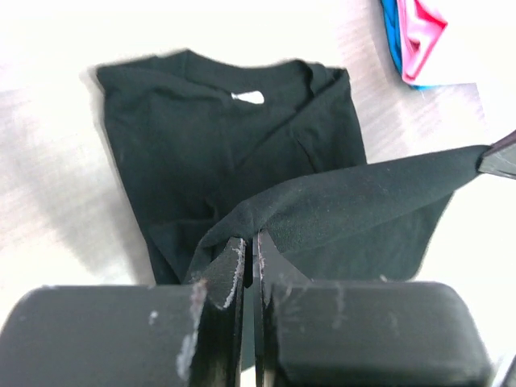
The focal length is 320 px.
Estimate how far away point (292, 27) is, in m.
0.339
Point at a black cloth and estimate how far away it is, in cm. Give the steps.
Location: (218, 167)
Edges: (118, 168), (477, 162)
Span in the image = √((477 - 118)² + (168 - 162)²) = 359 px
Real span ≈ 29.3 cm
Depth = focal length × real span / span in the image = 320 × 29.3 / 359 = 26.1 cm
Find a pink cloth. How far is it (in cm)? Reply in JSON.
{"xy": [423, 26], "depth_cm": 38.2}
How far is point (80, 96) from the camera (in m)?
0.228
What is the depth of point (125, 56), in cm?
24.6
